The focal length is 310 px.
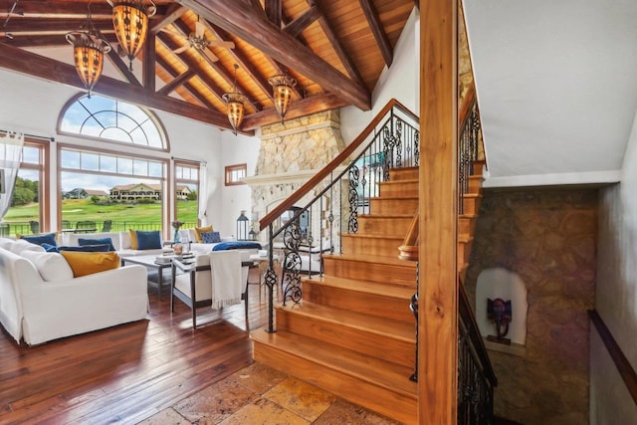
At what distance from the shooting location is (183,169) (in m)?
8.75

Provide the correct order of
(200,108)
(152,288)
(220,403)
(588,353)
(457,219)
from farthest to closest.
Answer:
(200,108)
(152,288)
(588,353)
(220,403)
(457,219)

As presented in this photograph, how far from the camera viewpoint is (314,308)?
2.51m

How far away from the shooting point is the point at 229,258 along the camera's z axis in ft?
11.2

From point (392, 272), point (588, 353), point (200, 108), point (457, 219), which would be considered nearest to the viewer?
point (457, 219)

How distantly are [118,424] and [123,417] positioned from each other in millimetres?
58

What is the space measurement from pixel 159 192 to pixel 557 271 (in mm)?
8476

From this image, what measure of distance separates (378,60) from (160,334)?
18.3ft

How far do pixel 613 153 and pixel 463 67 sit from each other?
8.61 feet

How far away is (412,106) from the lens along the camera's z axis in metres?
5.39

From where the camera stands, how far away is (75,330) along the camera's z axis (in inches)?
118

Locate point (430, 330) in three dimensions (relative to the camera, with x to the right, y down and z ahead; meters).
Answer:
(0.48, 0.51, 1.34)

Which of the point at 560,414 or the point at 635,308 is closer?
the point at 635,308

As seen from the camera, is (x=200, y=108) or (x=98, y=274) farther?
(x=200, y=108)

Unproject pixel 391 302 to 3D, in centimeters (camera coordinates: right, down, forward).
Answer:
(52, 64, 224)

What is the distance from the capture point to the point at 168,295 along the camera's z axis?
4.63m

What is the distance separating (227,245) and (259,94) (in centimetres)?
440

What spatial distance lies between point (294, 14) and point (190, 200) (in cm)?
575

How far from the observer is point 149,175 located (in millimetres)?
8078

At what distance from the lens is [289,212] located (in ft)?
22.9

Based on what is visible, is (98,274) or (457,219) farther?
(98,274)

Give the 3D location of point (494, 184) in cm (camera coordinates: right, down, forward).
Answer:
(164, -26, 292)

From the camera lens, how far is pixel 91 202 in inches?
282
